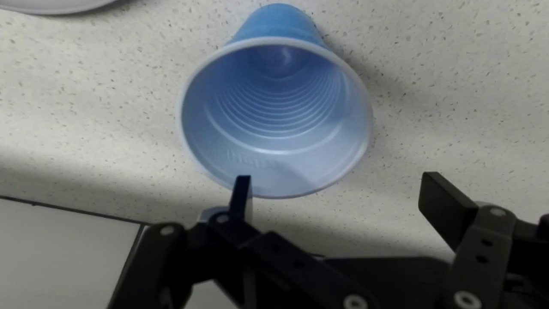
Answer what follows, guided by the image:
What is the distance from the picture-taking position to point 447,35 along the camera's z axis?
0.780 ft

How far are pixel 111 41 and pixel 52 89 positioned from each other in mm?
76

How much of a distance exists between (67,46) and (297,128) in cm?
19.2

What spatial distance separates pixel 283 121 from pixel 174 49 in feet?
0.354

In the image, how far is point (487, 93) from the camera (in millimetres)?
269

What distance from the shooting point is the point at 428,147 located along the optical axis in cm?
30.9

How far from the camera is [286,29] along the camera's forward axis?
0.460 ft

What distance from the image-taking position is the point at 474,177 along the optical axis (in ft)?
1.102

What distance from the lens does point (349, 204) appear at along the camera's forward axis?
36.4 cm

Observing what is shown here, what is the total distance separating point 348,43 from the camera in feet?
0.793

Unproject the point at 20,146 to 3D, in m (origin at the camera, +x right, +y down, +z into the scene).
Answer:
(-0.251, -0.004, 0.306)

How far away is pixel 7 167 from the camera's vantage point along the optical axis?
1.063ft

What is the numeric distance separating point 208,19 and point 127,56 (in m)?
0.073

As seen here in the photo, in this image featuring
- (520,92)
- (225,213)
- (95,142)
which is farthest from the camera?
(95,142)

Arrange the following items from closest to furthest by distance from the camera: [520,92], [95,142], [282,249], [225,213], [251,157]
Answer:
1. [282,249]
2. [225,213]
3. [251,157]
4. [520,92]
5. [95,142]

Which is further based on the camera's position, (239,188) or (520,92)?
(520,92)

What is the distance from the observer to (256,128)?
0.674 ft

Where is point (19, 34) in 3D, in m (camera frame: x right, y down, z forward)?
(-0.195, -0.088, 0.237)

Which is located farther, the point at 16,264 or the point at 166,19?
the point at 16,264

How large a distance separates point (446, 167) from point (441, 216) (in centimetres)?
21.5

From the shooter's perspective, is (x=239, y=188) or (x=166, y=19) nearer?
(x=239, y=188)

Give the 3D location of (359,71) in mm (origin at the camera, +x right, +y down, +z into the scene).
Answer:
(67, -65, 257)

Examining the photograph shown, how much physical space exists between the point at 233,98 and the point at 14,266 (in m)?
0.295
